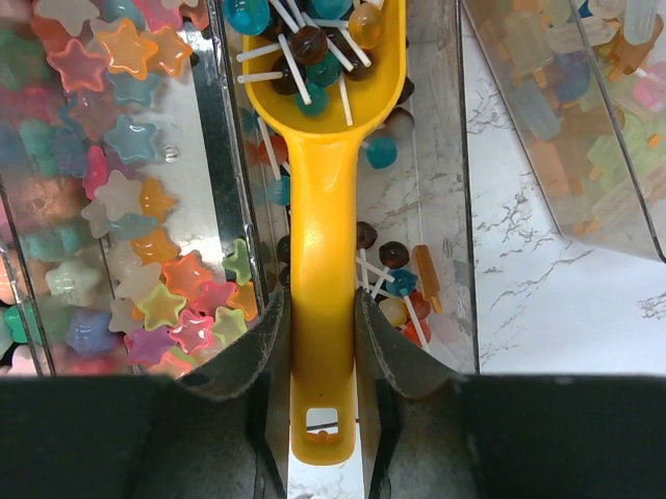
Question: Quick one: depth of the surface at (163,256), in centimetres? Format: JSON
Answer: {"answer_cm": 19.4}

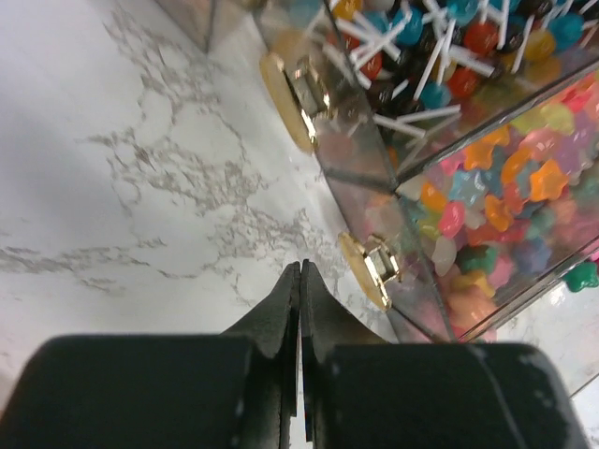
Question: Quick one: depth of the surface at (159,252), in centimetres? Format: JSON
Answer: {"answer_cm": 17.0}

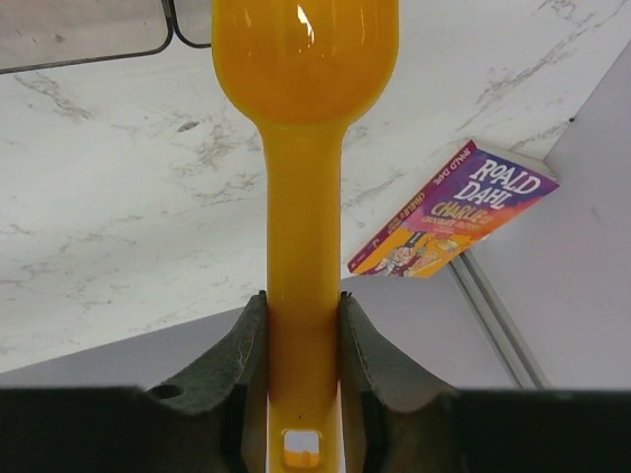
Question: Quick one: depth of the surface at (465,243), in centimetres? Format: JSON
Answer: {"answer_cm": 51.6}

